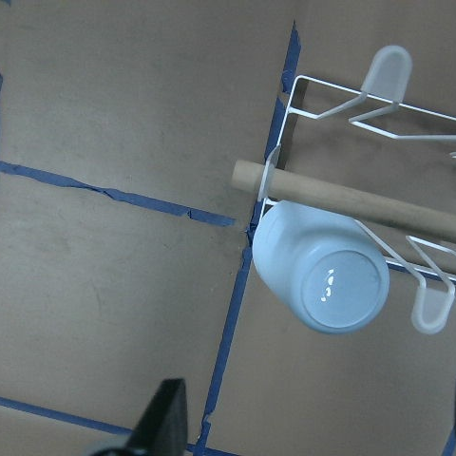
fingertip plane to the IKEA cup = 73 mm
